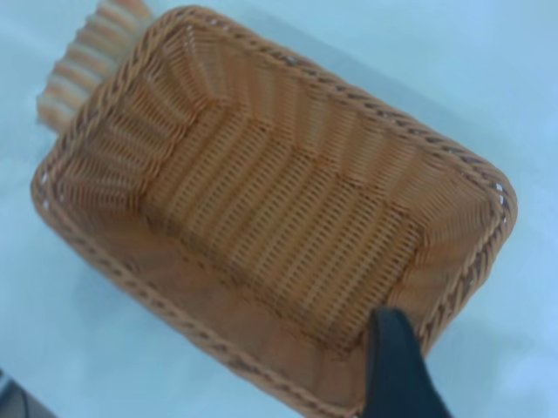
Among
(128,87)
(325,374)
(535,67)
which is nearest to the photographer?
(325,374)

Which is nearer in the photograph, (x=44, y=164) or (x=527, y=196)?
(x=44, y=164)

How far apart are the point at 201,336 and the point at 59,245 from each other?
0.19 m

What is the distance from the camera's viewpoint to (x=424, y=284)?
364 mm

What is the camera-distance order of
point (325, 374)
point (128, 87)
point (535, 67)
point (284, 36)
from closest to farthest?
1. point (325, 374)
2. point (128, 87)
3. point (535, 67)
4. point (284, 36)

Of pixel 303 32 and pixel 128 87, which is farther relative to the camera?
pixel 303 32

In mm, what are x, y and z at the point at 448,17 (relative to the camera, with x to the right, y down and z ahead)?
(151, -170, 465)

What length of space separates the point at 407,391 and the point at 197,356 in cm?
35.6

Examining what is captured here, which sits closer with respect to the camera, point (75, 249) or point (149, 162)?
point (75, 249)

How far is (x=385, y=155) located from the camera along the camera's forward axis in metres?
0.39

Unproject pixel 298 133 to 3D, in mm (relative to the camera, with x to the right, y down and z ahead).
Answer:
(20, -65, 434)

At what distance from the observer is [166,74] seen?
41.3cm

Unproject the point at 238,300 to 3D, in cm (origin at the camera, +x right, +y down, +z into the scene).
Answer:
(-2.8, 6.7, 40.5)

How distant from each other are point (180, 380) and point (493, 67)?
364 mm

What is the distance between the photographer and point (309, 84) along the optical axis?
15.01 inches

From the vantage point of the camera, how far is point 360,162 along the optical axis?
1.343 feet

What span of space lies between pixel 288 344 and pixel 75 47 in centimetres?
32.2

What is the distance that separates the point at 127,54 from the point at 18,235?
7.80 inches

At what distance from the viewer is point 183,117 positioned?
45.5 cm

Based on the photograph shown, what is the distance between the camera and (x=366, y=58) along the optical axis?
0.47 metres

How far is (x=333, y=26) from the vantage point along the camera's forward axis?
478mm

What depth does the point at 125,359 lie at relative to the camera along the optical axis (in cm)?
43.2

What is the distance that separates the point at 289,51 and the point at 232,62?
0.170 feet
